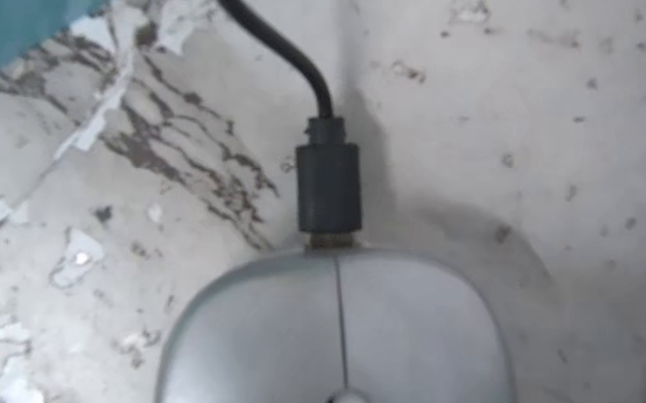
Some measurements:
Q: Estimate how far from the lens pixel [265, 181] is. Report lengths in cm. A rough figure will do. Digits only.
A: 10
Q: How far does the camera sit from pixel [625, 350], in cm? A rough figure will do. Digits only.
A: 10
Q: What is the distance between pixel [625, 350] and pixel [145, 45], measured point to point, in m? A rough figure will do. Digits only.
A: 0.10
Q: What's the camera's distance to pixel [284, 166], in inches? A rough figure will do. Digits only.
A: 4
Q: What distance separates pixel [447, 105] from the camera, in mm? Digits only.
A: 95
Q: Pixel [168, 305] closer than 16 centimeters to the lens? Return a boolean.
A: True
